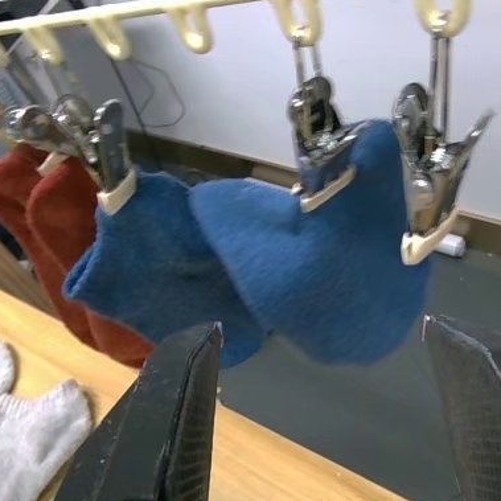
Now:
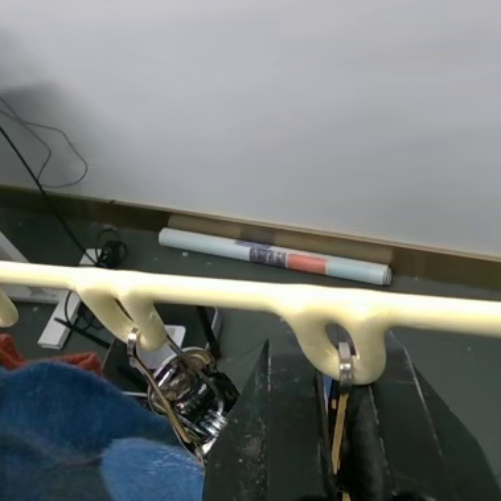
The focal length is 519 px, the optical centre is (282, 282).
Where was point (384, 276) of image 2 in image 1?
[457, 248]
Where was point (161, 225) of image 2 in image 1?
[245, 174]
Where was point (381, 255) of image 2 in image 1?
[458, 227]
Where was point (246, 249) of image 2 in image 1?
hidden
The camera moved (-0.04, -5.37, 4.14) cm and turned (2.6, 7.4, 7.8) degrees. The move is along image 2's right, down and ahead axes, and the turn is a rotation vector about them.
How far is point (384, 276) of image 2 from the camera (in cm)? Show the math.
In image 1: (457, 248)
Lens distortion: small
Corrected for the turn = (457, 248) rotated by (-2.6, -7.4, -7.8) degrees = (381, 254)
Disparity in y = 254 - 276 = -22 px
Pixels from centre = 254 - 282 = -28 px
Depth = (focal length * move down - pixels from centre * move ahead) / disparity = (519 * (-5.37) - (-28) * 4.14) / (-22) = (-2787.03 - (-115.92)) / (-22) = -2671.11 / (-22) = 121.4 cm
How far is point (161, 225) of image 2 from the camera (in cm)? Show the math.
In image 1: (245, 174)
Lens distortion: small
Corrected for the turn = (245, 174) rotated by (-2.6, -7.4, -7.8) degrees = (164, 207)
Disparity in y = 207 - 225 = -18 px
Pixels from centre = 207 - 282 = -75 px
Depth = (focal length * move down - pixels from centre * move ahead) / disparity = (519 * (-5.37) - (-75) * 4.14) / (-18) = (-2787.03 - (-310.5)) / (-18) = -2476.53 / (-18) = 137.6 cm
